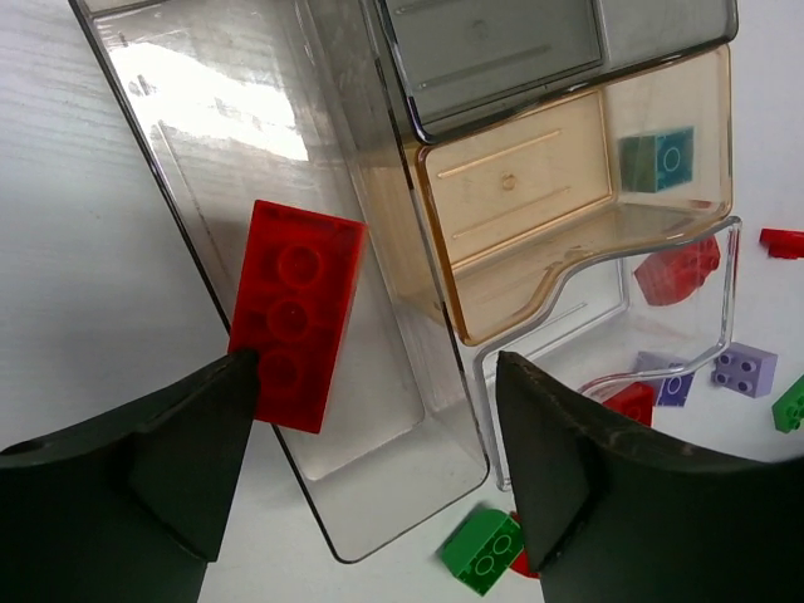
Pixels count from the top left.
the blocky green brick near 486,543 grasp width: 5 cm
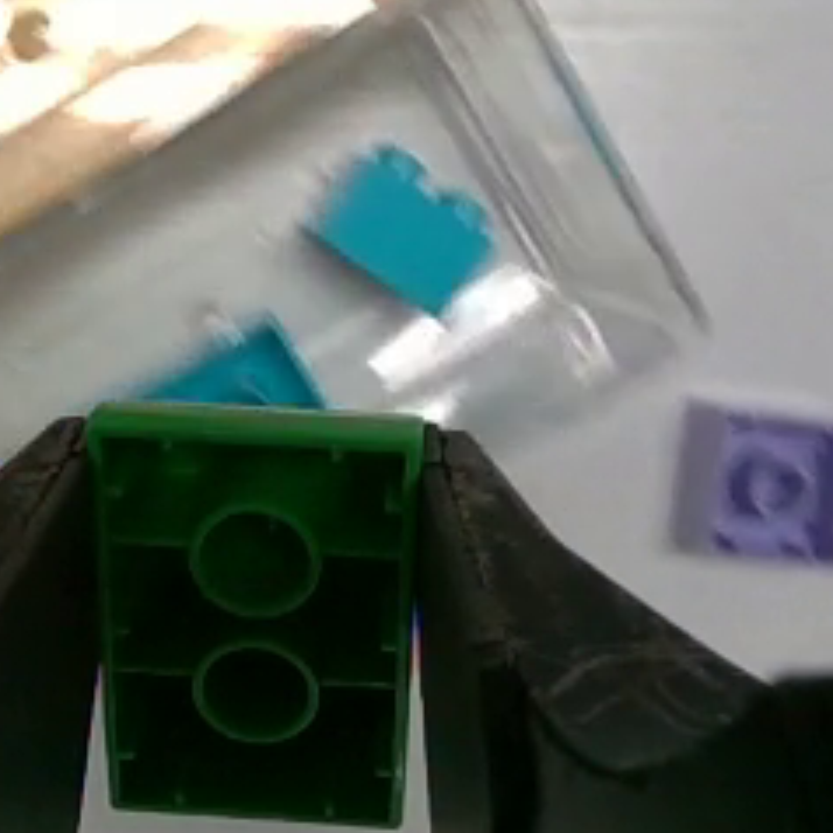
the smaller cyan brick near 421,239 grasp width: 2 cm
